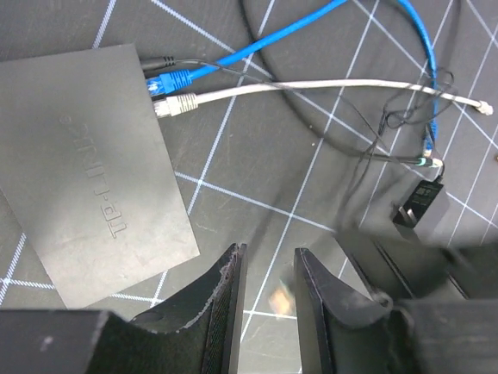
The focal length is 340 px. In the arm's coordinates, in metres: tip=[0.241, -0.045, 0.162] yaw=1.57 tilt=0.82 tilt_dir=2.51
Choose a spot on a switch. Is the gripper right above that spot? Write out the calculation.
Switch: at (95, 164)
Spot straight below the gripper: (179, 197)
Offset right in the image ≈ -0.054 m
Offset up in the image ≈ 0.029 m
Image right, in the arm's axes = (cos(yaw), sin(yaw)) = (cos(1.57), sin(1.57)) = (0.001, 1.000)
Image up, in the arm's axes = (-sin(yaw), cos(yaw)) = (-1.000, 0.001)
Move = offset right * image right + offset up * image up = -0.054 * (0.001, 1.000) + 0.029 * (-1.000, 0.001) = (-0.029, -0.054) m
Goal = tip + move = (0.241, -0.045) + (-0.029, -0.054) = (0.212, -0.099) m
Distance to move = sqrt((-0.029)^2 + (-0.054)^2) = 0.061 m
Lined up (within 0.02 m)? 0.061 >= 0.02, so no
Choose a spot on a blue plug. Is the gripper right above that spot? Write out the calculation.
Blue plug: at (168, 84)
Spot straight below the gripper: (179, 197)
Offset right in the image ≈ 0.000 m
Offset up in the image ≈ 0.082 m
Image right, in the arm's axes = (cos(yaw), sin(yaw)) = (cos(1.57), sin(1.57)) = (0.001, 1.000)
Image up, in the arm's axes = (-sin(yaw), cos(yaw)) = (-1.000, 0.001)
Move = offset right * image right + offset up * image up = 0.000 * (0.001, 1.000) + 0.082 * (-1.000, 0.001) = (-0.082, 0.000) m
Goal = tip + move = (0.241, -0.045) + (-0.082, 0.000) = (0.159, -0.045) m
Distance to move = sqrt((-0.082)^2 + 0.000^2) = 0.082 m
Lined up (within 0.02 m)? 0.082 >= 0.02, so no
